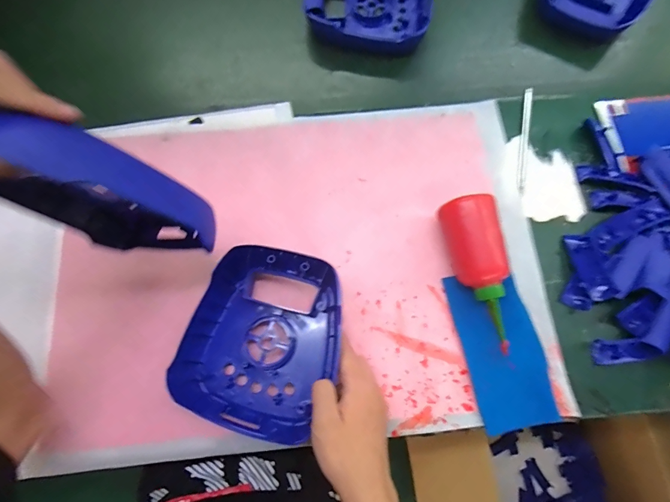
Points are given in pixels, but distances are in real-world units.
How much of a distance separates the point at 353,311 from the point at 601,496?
3.409 ft

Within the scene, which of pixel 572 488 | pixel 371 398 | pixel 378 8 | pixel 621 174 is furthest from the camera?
pixel 572 488

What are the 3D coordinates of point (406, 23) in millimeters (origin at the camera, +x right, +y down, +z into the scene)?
(109, -348, 537)

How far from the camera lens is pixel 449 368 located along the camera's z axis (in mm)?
388

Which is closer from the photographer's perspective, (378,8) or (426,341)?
(426,341)

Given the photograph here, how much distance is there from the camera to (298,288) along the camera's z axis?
15.67 inches

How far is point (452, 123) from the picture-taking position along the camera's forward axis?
477mm

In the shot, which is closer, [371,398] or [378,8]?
[371,398]

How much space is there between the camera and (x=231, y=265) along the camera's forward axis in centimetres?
37.9

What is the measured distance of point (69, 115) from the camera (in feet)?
0.705

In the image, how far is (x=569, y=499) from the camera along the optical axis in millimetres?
946

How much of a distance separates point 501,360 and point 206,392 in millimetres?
320

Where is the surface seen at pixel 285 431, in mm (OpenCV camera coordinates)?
(-48, 177, 345)

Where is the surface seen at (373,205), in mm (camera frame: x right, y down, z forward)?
(49, -57, 447)

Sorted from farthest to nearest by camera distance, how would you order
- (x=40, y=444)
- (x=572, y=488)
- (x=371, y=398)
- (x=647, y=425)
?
(x=572, y=488), (x=647, y=425), (x=40, y=444), (x=371, y=398)

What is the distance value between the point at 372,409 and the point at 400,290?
15.0 centimetres

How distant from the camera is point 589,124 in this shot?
472mm

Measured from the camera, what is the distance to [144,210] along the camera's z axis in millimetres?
345

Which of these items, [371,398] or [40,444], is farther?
[40,444]

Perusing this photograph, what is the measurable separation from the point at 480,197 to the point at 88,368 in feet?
1.550

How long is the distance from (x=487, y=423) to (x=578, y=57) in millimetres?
570

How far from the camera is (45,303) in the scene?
1.274 feet

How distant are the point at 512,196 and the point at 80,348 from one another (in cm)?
54.4
